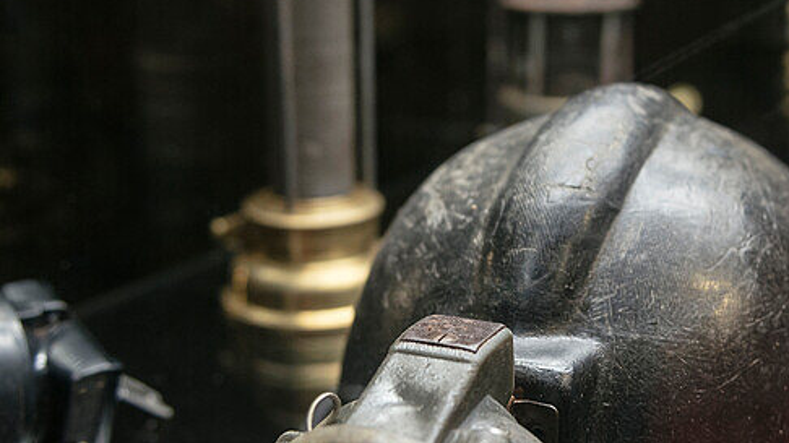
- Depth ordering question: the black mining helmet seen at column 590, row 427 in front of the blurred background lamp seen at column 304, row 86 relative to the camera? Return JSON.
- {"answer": true}
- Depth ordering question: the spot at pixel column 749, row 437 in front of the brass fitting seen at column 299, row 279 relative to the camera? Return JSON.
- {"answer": true}
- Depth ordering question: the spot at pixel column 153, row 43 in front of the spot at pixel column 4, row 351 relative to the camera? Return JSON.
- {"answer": false}
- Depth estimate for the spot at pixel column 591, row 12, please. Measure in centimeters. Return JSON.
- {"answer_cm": 87.4}
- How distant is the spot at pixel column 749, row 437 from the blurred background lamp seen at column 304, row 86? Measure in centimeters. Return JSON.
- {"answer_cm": 32.1}
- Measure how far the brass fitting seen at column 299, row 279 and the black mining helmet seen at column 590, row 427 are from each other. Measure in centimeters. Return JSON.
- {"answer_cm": 28.9}
